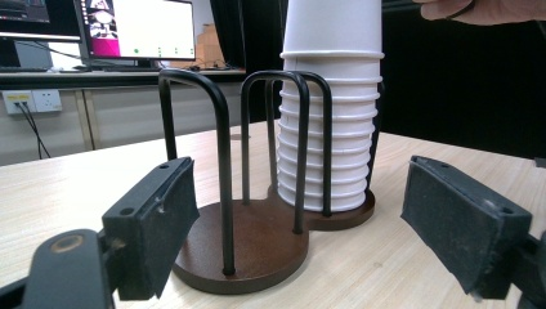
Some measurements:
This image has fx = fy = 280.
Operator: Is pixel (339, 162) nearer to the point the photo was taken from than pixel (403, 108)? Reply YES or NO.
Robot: YES
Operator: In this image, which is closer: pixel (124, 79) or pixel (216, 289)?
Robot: pixel (216, 289)
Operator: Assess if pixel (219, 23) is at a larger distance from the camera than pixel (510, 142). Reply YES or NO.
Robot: YES
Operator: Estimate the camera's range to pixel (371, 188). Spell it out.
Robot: three hundred twenty-one millimetres
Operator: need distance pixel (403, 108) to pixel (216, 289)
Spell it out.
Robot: seven hundred sixty-one millimetres
